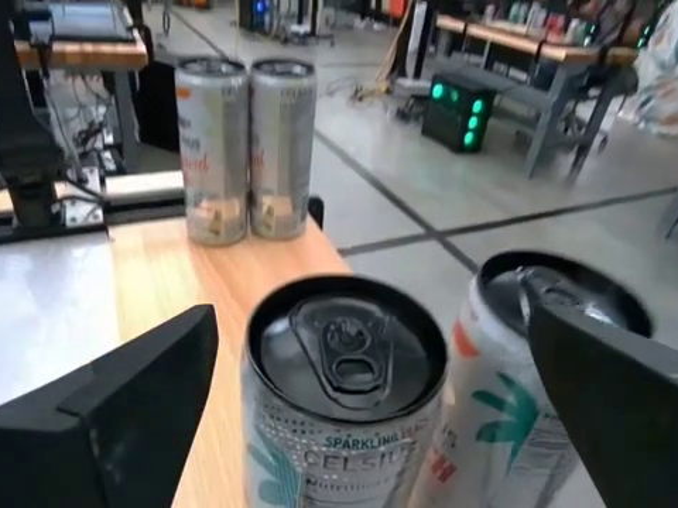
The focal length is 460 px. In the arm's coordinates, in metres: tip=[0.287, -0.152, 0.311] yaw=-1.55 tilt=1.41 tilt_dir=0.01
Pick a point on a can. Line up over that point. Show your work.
Can: at (345, 354)
Where the gripper would land: (359, 399)
Error right in the picture ≈ -0.004 m
Error up in the picture ≈ 0.012 m
Picture right, in the arm's axes = (cos(yaw), sin(yaw)) = (cos(-1.55), sin(-1.55)) = (0.021, -1.000)
Picture up, in the arm's axes = (-sin(yaw), cos(yaw)) = (1.000, 0.021)
Move = error right · picture right + error up · picture up = -0.004 · (0.021, -1.000) + 0.012 · (1.000, 0.021) = (0.012, 0.004) m
Goal = tip + move = (0.287, -0.152) + (0.012, 0.004) = (0.299, -0.148) m
Length of the move = √(0.012² + 0.004²) = 0.013 m
Lined up before moving (within 0.02 m)? 0.013 < 0.02, so yes
